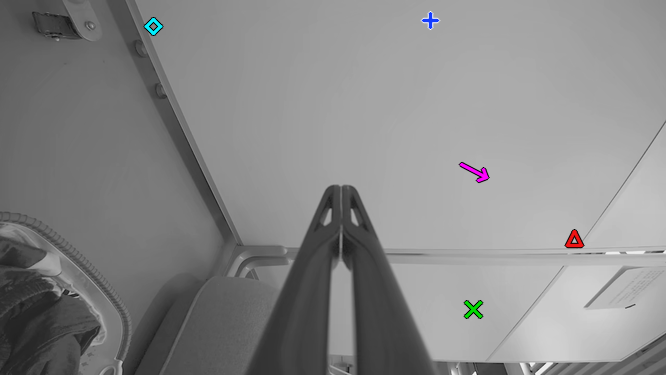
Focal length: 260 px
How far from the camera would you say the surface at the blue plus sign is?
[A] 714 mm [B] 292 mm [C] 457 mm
[C] 457 mm
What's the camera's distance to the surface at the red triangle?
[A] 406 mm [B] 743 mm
[B] 743 mm
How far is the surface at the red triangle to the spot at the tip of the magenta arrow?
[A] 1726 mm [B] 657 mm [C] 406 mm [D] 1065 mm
[C] 406 mm
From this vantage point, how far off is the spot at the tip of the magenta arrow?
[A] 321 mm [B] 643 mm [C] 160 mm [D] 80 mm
[B] 643 mm
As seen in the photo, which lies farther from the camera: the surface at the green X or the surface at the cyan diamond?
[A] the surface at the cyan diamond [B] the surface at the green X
[B] the surface at the green X
